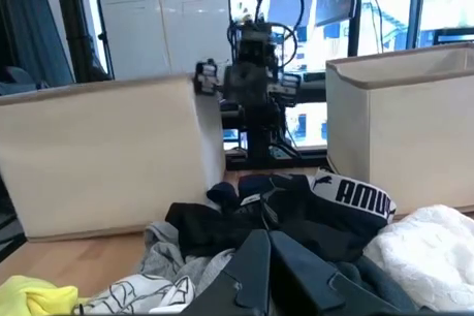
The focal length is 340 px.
Question: To end up at the light grey garment at 163,263, should the cloth at 464,269 be nudged left or right? Return JSON.
Answer: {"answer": "left"}

Question: Can you tell me whether moving the gripper 32 cm forward would leave its fingertips short of the cloth at 464,269? Return JSON.
Answer: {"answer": false}

Question: Would the fingertips overshoot the level of the light grey garment at 163,263 were the gripper moved 40 cm forward along its axis? Return JSON.
Answer: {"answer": true}

